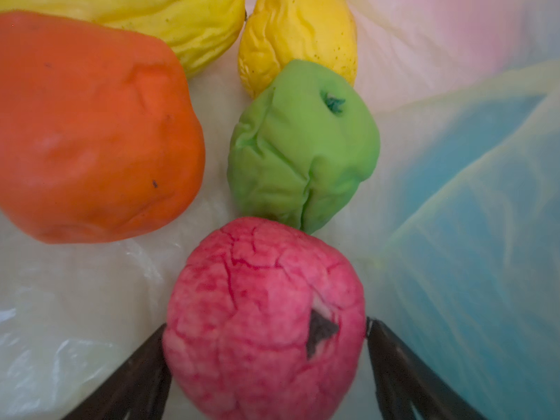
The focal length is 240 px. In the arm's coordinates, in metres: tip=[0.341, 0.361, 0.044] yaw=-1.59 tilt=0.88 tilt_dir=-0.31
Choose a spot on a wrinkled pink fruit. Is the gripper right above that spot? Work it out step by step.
Wrinkled pink fruit: at (261, 277)
Going straight down, the gripper lands at: (267, 336)
Gap right in the image ≈ -0.010 m
Gap up in the image ≈ 0.019 m
Image right, in the arm's axes = (cos(yaw), sin(yaw)) = (cos(-1.59), sin(-1.59)) = (-0.019, -1.000)
Image up, in the arm's axes = (-sin(yaw), cos(yaw)) = (1.000, -0.019)
Move = gap right · image right + gap up · image up = -0.010 · (-0.019, -1.000) + 0.019 · (1.000, -0.019) = (0.019, 0.010) m
New position = tip + move = (0.341, 0.361) + (0.019, 0.010) = (0.360, 0.371) m
Distance to move = √(0.019² + 0.010²) = 0.021 m
Lined up (within 0.02 m)? 0.021 ≥ 0.02, so no
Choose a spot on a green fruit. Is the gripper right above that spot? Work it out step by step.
Green fruit: at (303, 156)
Going straight down, the gripper lands at: (267, 336)
Gap right in the image ≈ 0.004 m
Gap up in the image ≈ 0.060 m
Image right, in the arm's axes = (cos(yaw), sin(yaw)) = (cos(-1.59), sin(-1.59)) = (-0.019, -1.000)
Image up, in the arm's axes = (-sin(yaw), cos(yaw)) = (1.000, -0.019)
Move = gap right · image right + gap up · image up = 0.004 · (-0.019, -1.000) + 0.060 · (1.000, -0.019) = (0.060, -0.005) m
New position = tip + move = (0.341, 0.361) + (0.060, -0.005) = (0.401, 0.356) m
Distance to move = √(0.060² + (-0.005)²) = 0.060 m
Lined up (within 0.02 m)? 0.060 ≥ 0.02, so no
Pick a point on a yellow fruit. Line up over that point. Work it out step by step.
Yellow fruit: at (303, 29)
Going straight down, the gripper lands at: (267, 336)
Gap right in the image ≈ 0.006 m
Gap up in the image ≈ 0.122 m
Image right, in the arm's axes = (cos(yaw), sin(yaw)) = (cos(-1.59), sin(-1.59)) = (-0.019, -1.000)
Image up, in the arm's axes = (-sin(yaw), cos(yaw)) = (1.000, -0.019)
Move = gap right · image right + gap up · image up = 0.006 · (-0.019, -1.000) + 0.122 · (1.000, -0.019) = (0.122, -0.008) m
New position = tip + move = (0.341, 0.361) + (0.122, -0.008) = (0.463, 0.353) m
Distance to move = √(0.122² + (-0.008)²) = 0.122 m
Already lined up (within 0.02 m)? 0.122 ≥ 0.02, so no
